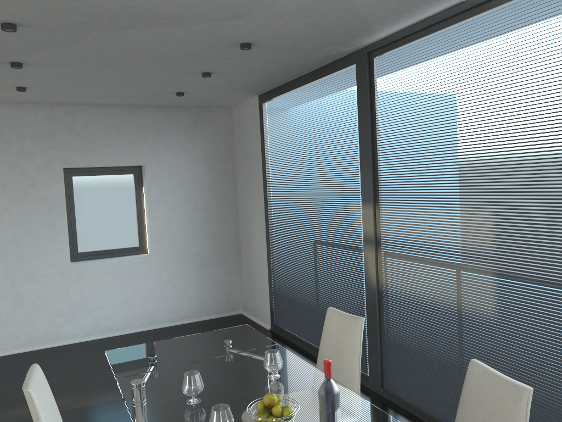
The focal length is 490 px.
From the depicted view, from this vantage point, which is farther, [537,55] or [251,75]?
[251,75]

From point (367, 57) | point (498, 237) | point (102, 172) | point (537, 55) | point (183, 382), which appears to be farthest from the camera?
point (102, 172)

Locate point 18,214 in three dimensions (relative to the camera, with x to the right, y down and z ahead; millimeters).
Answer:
(-2855, 33, 5291)

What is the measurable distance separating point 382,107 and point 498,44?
1.05 m

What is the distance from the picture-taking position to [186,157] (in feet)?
20.0

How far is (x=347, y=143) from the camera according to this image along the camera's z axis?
13.1 ft

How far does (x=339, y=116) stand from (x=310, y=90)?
1.73ft

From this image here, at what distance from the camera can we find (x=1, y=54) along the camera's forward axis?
3396 millimetres

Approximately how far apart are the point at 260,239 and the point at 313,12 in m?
3.27

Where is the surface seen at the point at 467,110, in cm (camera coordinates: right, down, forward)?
(109, -59, 285)

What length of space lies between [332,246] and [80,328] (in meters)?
3.22

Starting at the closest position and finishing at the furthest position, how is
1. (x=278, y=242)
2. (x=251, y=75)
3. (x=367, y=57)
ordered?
(x=367, y=57) → (x=251, y=75) → (x=278, y=242)

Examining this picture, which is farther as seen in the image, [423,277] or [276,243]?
[276,243]

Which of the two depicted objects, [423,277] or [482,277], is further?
[423,277]

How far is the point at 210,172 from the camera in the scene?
623 cm

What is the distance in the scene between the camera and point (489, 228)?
277 cm

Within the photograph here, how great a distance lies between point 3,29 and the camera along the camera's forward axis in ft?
9.23

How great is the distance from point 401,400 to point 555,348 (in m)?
1.42

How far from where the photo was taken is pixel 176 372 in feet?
8.42

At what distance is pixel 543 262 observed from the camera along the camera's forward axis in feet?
8.27

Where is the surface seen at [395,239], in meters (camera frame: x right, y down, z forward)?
(0.84, 0.21, 3.57)

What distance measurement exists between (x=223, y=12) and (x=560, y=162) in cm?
198

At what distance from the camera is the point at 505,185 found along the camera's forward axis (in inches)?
105
